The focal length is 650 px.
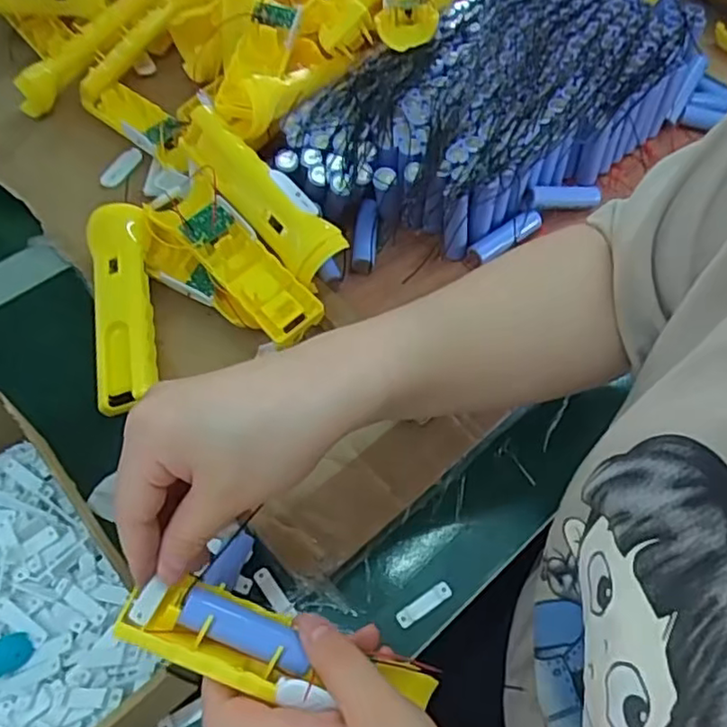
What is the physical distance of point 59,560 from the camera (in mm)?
373

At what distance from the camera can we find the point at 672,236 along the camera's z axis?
1.004ft

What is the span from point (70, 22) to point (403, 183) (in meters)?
0.435

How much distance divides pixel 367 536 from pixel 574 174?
355mm

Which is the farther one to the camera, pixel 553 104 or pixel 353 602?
pixel 553 104

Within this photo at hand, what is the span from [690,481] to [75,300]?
45.8 centimetres

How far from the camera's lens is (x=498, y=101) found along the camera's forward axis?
1.728 ft

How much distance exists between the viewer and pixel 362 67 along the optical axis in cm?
53.6

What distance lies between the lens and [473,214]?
482 millimetres

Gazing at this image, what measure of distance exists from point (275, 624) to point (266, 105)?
367mm

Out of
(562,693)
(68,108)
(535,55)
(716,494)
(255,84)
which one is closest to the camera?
(716,494)

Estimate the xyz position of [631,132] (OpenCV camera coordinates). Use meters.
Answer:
(0.227, -0.196, 0.547)

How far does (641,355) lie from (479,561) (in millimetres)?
166

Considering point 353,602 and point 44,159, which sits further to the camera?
point 44,159

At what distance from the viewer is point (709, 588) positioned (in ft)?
0.718

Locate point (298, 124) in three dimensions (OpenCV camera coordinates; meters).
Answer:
(-0.052, -0.189, 0.510)

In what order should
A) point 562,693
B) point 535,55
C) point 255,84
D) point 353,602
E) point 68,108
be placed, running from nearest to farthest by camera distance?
point 562,693, point 353,602, point 255,84, point 535,55, point 68,108

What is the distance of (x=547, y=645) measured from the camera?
0.333 meters

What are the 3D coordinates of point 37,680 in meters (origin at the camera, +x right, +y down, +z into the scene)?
(-0.174, 0.170, 0.345)

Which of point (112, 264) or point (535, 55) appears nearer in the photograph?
point (112, 264)

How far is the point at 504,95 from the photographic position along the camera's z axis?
0.529 m

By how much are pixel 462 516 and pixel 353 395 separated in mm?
186

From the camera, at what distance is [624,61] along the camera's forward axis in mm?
552
